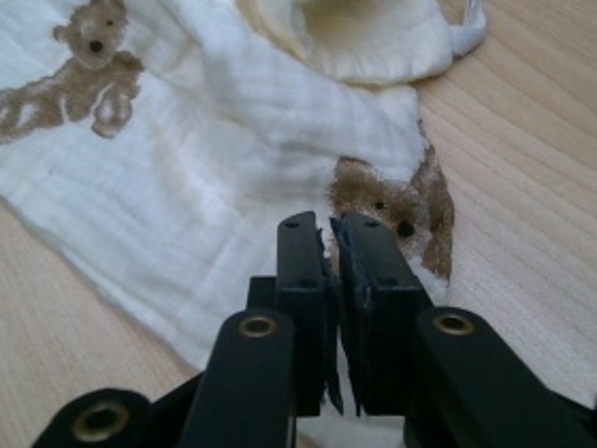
In camera coordinates, the cloth near (190, 163) has a depth of 156 mm.
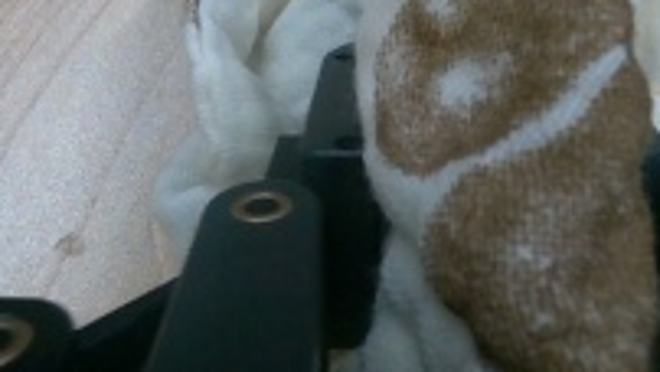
In camera coordinates, the white-and-brown cloth near (511, 174) has a depth of 68 mm.
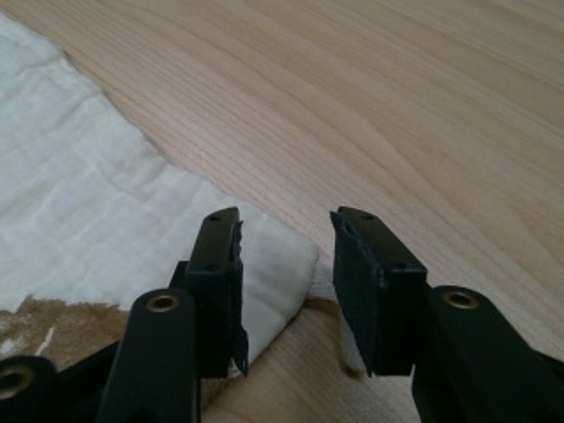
In camera coordinates, the cloth near (14, 203) has a depth of 131 mm.
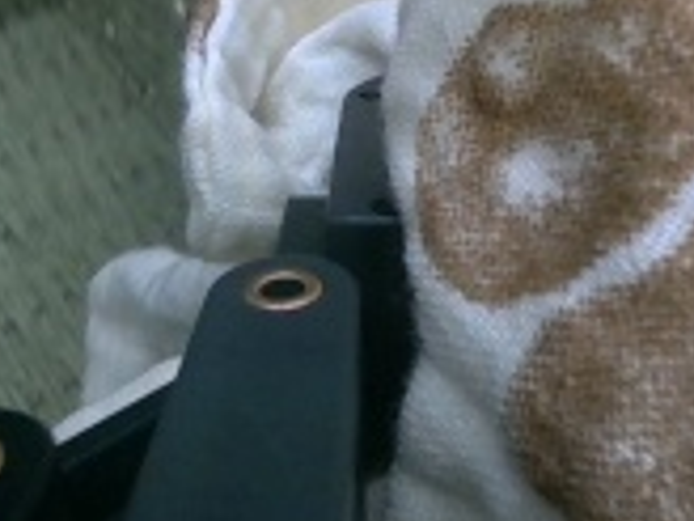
In camera coordinates, pixel (150, 124) has a depth of 311 mm.
